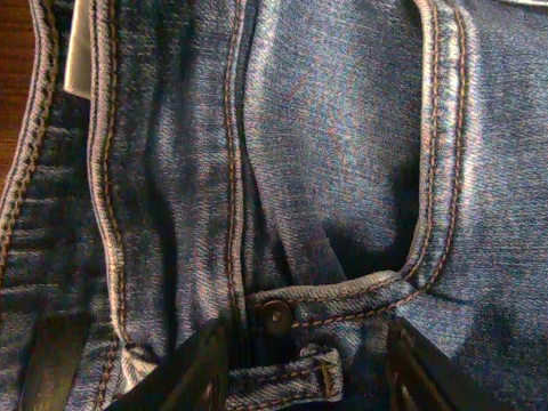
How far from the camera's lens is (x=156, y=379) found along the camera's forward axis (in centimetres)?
6.6

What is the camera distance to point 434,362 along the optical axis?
0.215ft

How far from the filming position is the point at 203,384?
0.252ft

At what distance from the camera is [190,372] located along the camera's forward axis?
69mm

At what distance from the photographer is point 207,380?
7.8cm
